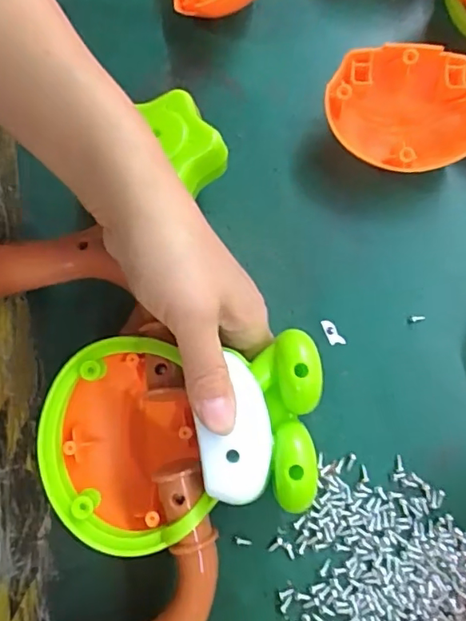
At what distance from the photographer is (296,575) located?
283 mm

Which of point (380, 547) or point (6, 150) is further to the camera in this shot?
point (6, 150)

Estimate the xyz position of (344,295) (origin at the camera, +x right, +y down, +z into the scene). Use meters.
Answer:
(0.066, -0.009, 0.314)

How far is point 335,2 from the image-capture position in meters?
0.375

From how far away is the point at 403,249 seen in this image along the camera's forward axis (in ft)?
1.045

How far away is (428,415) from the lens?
30.3 cm

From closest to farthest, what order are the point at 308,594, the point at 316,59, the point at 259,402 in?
1. the point at 259,402
2. the point at 308,594
3. the point at 316,59

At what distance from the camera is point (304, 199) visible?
0.332 meters

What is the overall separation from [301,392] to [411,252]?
4.94 inches

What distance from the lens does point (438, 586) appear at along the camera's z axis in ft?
0.911

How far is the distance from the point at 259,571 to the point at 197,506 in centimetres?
7.0

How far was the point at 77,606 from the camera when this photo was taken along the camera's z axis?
282 mm

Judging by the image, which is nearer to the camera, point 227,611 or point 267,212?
point 227,611

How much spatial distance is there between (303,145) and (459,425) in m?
0.195

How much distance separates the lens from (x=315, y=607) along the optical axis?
0.279 meters

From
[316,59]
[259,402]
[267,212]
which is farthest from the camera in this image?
[316,59]

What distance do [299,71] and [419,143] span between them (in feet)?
0.325

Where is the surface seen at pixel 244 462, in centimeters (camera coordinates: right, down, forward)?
(0.5, 6.7, 23.7)

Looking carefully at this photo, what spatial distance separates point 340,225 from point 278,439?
14.3 centimetres

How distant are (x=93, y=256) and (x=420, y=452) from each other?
207mm

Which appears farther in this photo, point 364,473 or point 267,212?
point 267,212

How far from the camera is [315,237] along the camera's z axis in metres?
0.322

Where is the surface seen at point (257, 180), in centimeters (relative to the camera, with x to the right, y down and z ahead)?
(1.6, -8.3, 33.4)
